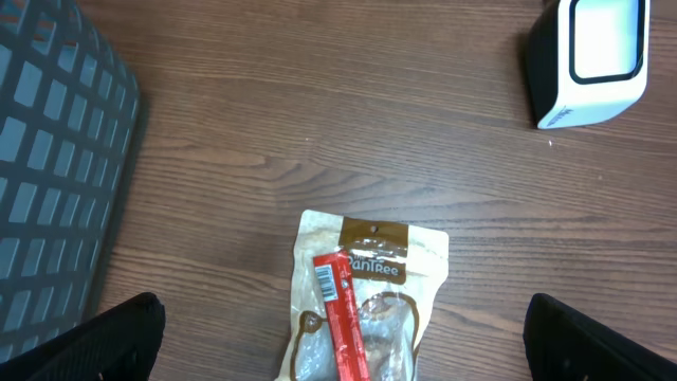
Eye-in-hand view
Prompt: Estimate the distance between the camera and the surface at [211, 321].
(1) 34.8 cm
(2) 75.8 cm
Response: (1)

Prompt: I'd like to know the distance between the surface at [211, 321] and the surface at [437, 47].
(1) 39.4 cm
(2) 21.8 cm
Response: (1)

Prompt: I need to know if the surface at [653, 70] is closer than 64 cm to the camera.
(1) No
(2) Yes
Response: (2)

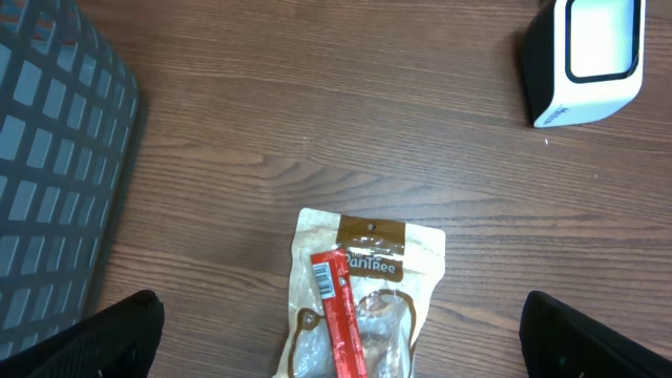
Prompt: Estimate the distance between the camera and the surface at [41, 201].
(1) 3.1 cm
(2) 23.6 cm
(3) 12.0 cm
(4) 6.1 cm
Response: (2)

Prompt: I'd like to know the distance between the surface at [366, 45] and the surface at [215, 310].
(1) 74.2 cm
(2) 34.0 cm
(3) 15.5 cm
Response: (2)

Prompt: I need to know if the surface at [249, 93] is closer than 100 cm to the camera.
(1) No
(2) Yes
Response: (2)

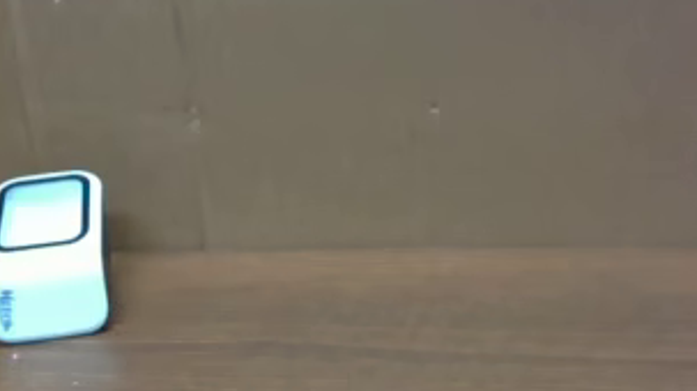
Prompt: Estimate the distance between the camera and the surface at [12, 17].
(1) 94.9 cm
(2) 37.4 cm
(3) 59.6 cm
Response: (3)

Prompt: I'd like to know the distance between the surface at [21, 113] and the surface at [371, 336].
(1) 5.1 cm
(2) 18.9 cm
(3) 36.4 cm
(4) 9.8 cm
Response: (3)

Prompt: I need to know if the surface at [442, 265] is closer than 20 cm to the camera.
(1) Yes
(2) No
Response: (2)

